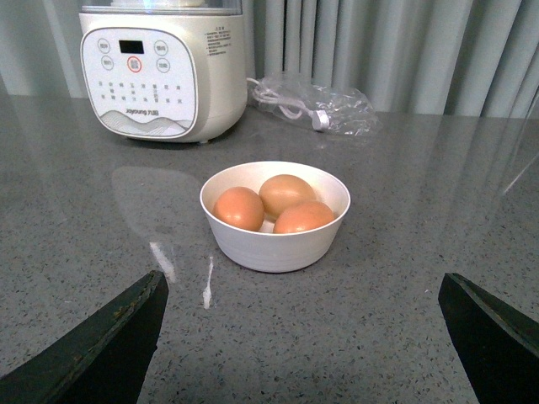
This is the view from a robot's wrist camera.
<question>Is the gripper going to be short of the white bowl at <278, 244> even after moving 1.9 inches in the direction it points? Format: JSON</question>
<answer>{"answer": true}</answer>
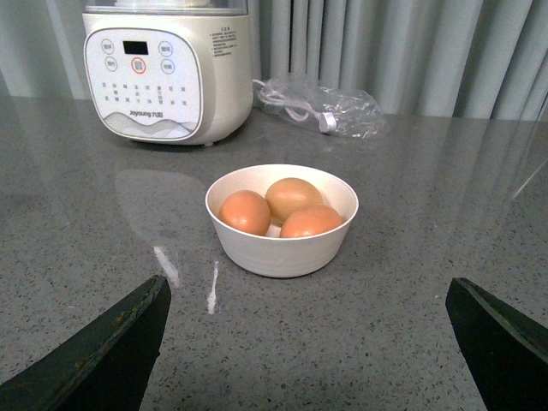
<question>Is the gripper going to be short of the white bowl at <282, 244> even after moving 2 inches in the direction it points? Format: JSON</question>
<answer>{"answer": true}</answer>
